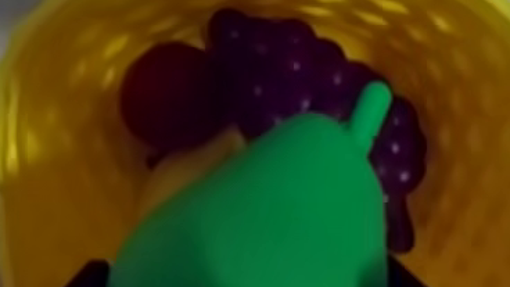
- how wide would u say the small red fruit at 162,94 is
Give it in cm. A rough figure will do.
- roughly 5 cm
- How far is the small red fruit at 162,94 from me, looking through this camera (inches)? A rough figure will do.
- roughly 10 in
